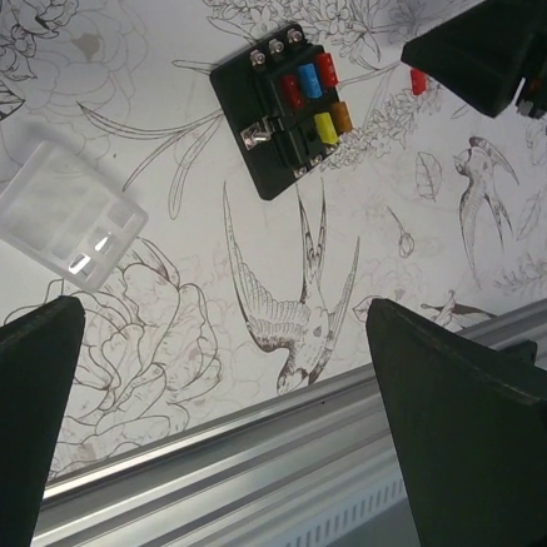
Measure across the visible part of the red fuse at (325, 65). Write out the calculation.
True size ≈ 1.9 cm
Endpoints: (322, 54), (331, 87)
Size in pixels = √((331 - 322)² + (87 - 54)²) = 34 px
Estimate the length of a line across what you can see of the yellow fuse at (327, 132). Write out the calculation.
True size ≈ 1.9 cm
Endpoints: (321, 113), (331, 144)
Size in pixels = √((331 - 321)² + (144 - 113)²) = 33 px
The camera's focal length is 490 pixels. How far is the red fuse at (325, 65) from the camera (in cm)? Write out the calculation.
Distance from the camera = focal length · true size / size in pixels = 490 · 1.9 / 34 = 27.4 cm
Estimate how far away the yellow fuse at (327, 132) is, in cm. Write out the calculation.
Distance from the camera = focal length · true size / size in pixels = 490 · 1.9 / 33 = 28.2 cm
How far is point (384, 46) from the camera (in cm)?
34.3
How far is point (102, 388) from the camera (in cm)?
27.3
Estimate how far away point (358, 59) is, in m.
0.331
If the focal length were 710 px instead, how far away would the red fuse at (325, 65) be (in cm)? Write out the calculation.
Distance from the camera = focal length · true size / size in pixels = 710 · 1.9 / 34 = 39.7 cm
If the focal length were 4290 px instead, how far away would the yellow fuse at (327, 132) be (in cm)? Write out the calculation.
Distance from the camera = focal length · true size / size in pixels = 4290 · 1.9 / 33 = 247.0 cm
